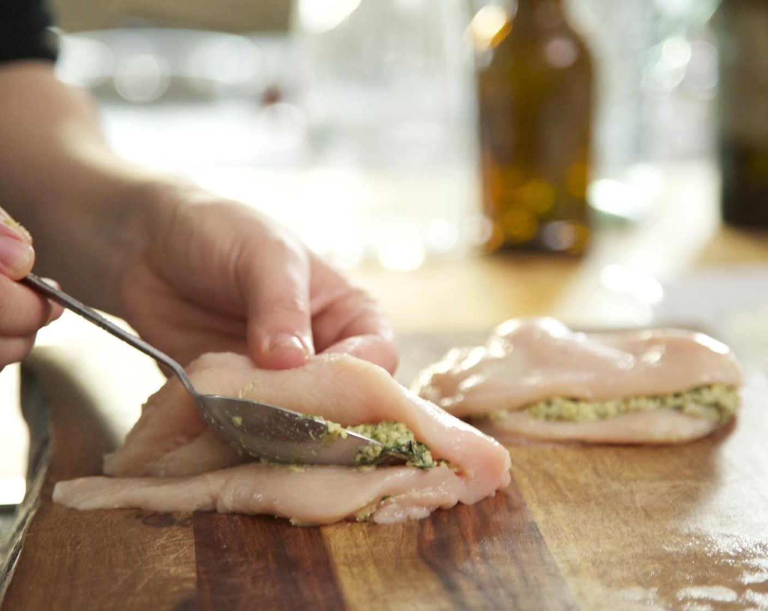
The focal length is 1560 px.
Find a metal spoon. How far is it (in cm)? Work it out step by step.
Location: (240, 415)
Opposite edges: (22, 283), (400, 461)
Apparent size = √((400 − 22)² + (461 − 283)²) = 418 px
Real size ≈ 15.6 cm
Distance from the camera = focal length × real size ÷ apparent size = 1560 × 15.6 ÷ 418 = 58.2 cm
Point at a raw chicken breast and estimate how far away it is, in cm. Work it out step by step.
Location: (290, 492)
Opposite edges: (57, 486), (502, 449)
Apparent size = √((502 − 57)² + (486 − 449)²) = 447 px
Real size ≈ 16.8 cm
Distance from the camera = focal length × real size ÷ apparent size = 1560 × 16.8 ÷ 447 = 58.6 cm
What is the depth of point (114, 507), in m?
0.59
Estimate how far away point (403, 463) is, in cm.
58.9
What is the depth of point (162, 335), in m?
0.69
